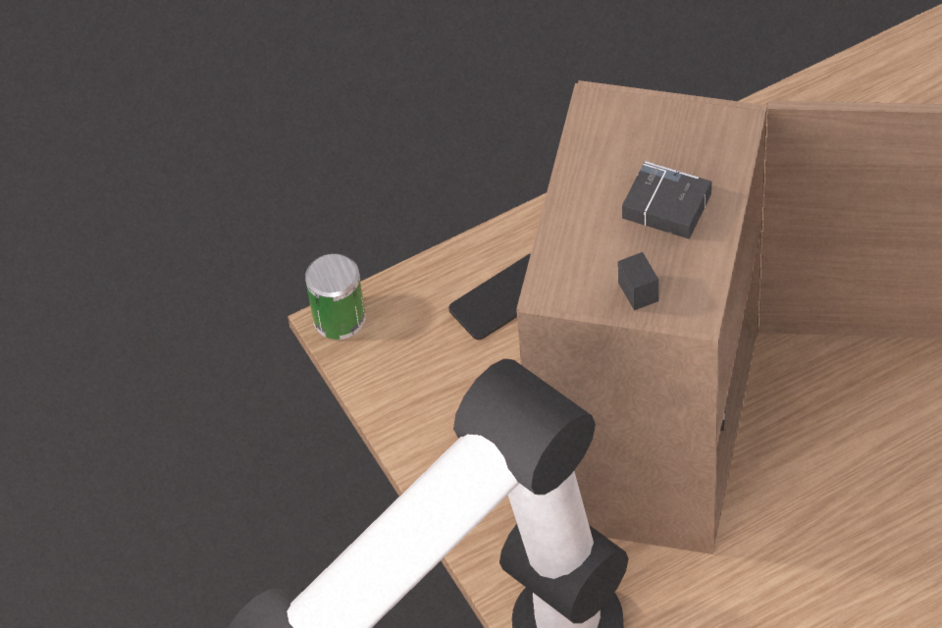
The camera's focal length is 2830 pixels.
| estimated depth of the can near (336, 296) | 3.9 metres |
| dist the phone near (492, 301) to the block near (638, 281) | 0.7 metres |
| the block near (638, 281) camera distance | 3.3 metres |
